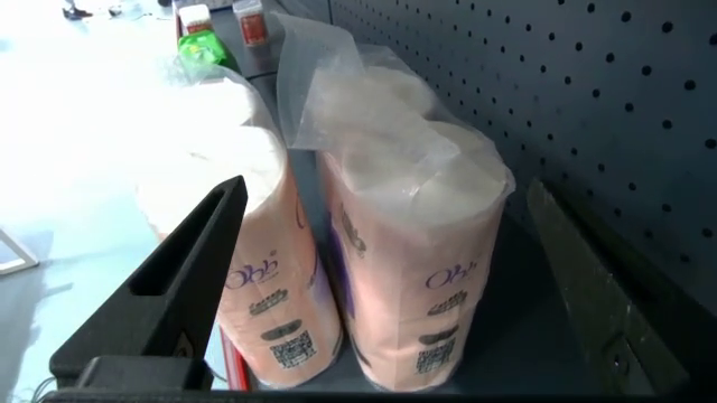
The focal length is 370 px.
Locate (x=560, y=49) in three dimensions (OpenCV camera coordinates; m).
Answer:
(0.159, -0.113, 0.280)

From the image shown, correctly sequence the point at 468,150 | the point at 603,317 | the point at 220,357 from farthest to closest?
the point at 220,357 → the point at 468,150 → the point at 603,317

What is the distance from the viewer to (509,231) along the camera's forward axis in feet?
1.23

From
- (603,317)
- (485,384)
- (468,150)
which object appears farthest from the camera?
(485,384)

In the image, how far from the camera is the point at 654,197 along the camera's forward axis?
247mm

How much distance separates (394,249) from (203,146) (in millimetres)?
108

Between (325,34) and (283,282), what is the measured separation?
0.490 ft

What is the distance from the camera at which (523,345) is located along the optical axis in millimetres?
291

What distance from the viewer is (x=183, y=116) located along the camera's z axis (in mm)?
215

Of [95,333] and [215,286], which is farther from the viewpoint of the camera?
[215,286]

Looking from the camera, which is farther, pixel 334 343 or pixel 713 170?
pixel 334 343

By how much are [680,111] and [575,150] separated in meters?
0.08

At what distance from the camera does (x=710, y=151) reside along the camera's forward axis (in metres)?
0.21

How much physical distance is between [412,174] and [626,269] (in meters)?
0.08

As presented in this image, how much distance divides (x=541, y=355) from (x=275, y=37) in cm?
79.4

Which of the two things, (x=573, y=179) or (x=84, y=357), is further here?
(x=573, y=179)

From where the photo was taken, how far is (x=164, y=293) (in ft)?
0.28

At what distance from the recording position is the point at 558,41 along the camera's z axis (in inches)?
11.02

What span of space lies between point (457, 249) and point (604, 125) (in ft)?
0.61

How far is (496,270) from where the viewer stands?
344mm

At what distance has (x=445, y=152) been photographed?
0.15m

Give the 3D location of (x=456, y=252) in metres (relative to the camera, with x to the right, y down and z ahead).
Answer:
(0.046, 0.023, 0.164)

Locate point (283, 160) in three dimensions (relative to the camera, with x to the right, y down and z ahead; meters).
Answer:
(-0.034, -0.020, 0.187)
